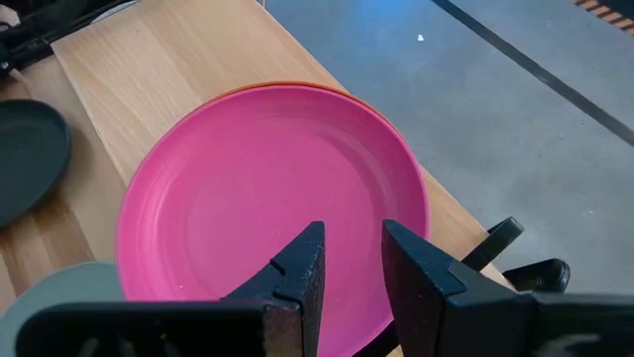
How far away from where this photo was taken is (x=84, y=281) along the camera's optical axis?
363mm

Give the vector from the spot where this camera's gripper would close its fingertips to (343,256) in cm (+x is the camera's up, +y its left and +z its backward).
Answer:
(-3.3, -0.3, -10.6)

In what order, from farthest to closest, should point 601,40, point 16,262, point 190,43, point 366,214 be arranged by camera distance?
point 601,40, point 16,262, point 190,43, point 366,214

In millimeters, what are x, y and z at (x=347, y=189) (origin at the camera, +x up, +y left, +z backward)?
(-8, -17, -231)

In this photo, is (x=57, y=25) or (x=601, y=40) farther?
(x=601, y=40)

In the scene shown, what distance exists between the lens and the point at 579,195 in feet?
4.192

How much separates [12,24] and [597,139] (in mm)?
1913

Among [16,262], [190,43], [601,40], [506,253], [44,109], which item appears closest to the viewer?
[190,43]

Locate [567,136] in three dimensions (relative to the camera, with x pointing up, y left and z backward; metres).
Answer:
(0.187, -1.068, -1.394)

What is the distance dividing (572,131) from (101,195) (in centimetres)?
172.1

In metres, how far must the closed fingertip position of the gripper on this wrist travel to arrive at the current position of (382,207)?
0.118

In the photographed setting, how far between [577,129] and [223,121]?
1.678m

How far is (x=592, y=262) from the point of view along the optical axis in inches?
45.97

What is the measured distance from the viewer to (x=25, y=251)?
1.264 feet

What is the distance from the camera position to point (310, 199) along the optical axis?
230mm

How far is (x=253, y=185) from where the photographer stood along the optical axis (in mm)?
234

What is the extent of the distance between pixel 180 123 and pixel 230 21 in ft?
0.490

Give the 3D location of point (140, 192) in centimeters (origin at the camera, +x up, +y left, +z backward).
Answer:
(-0.9, 12.2, -21.2)

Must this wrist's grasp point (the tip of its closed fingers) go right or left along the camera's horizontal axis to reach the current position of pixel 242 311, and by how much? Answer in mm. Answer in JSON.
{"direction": "left", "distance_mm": 19}

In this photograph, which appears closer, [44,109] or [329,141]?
[329,141]

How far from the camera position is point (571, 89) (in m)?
1.498

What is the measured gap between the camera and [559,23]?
1.683 meters

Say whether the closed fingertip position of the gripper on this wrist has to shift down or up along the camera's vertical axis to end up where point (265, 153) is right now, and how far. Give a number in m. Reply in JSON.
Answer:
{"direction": "up", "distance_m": 0.038}

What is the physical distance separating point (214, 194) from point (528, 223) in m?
1.341

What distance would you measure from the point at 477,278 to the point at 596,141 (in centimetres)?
175.8

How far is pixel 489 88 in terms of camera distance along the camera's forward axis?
1.516m
